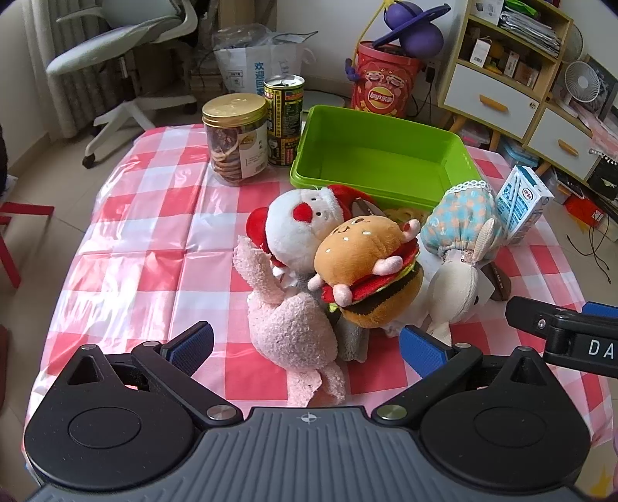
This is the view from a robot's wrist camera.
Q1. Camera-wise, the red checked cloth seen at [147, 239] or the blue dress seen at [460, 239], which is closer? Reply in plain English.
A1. The nearer to the camera, of the red checked cloth seen at [147, 239] and the blue dress seen at [460, 239], is the blue dress.

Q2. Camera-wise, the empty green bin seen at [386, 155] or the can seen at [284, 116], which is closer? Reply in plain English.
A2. The nearer to the camera, of the empty green bin seen at [386, 155] and the can seen at [284, 116], is the can.

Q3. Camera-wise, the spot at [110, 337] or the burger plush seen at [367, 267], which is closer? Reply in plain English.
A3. The nearer to the camera, of the spot at [110, 337] and the burger plush seen at [367, 267], is the burger plush seen at [367, 267].

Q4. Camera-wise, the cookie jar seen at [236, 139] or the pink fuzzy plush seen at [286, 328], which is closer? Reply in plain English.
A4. The nearer to the camera, of the cookie jar seen at [236, 139] and the pink fuzzy plush seen at [286, 328], is the pink fuzzy plush.

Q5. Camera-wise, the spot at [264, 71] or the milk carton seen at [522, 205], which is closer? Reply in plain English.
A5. The nearer to the camera, of the spot at [264, 71] and the milk carton seen at [522, 205], is the milk carton seen at [522, 205].

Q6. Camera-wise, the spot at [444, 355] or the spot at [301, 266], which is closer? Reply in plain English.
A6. The nearer to the camera, of the spot at [444, 355] and the spot at [301, 266], is the spot at [444, 355].

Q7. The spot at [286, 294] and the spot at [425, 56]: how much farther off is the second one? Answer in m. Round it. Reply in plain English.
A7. Taking the spot at [286, 294] as the reference, the spot at [425, 56] is farther away by 0.57 m.

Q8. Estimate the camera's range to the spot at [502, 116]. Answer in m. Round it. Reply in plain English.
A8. Measured from the camera, the spot at [502, 116] is 0.81 m away.

